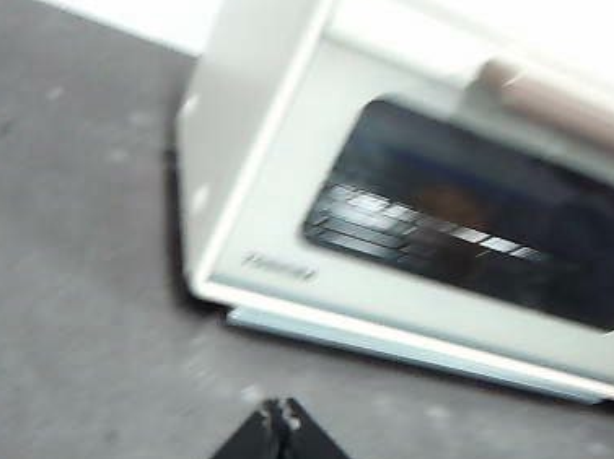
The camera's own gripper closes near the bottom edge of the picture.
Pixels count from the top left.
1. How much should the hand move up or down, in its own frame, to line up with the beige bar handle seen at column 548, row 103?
In the end effector's frame, the vertical correction needed to align with the beige bar handle seen at column 548, row 103 is 2.8 centimetres up.
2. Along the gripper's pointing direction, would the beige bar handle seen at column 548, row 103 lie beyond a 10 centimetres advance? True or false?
True.
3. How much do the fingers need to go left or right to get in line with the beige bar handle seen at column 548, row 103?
Roughly 11.6 centimetres to the right for the beige bar handle seen at column 548, row 103.
